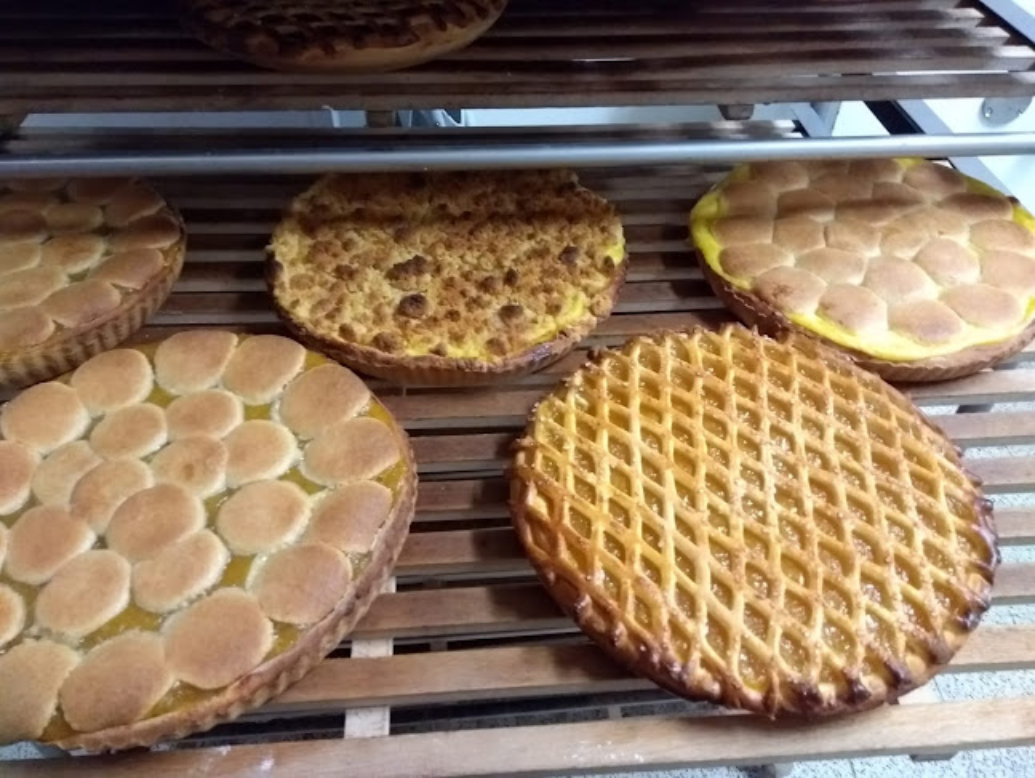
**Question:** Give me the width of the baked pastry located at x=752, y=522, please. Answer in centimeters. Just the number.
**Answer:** 29.2

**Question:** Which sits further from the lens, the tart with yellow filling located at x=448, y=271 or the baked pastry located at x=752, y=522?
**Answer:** tart with yellow filling

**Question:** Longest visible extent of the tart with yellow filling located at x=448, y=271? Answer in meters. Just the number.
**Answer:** 0.250

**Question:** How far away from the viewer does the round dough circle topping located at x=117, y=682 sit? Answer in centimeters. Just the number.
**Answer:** 73.0

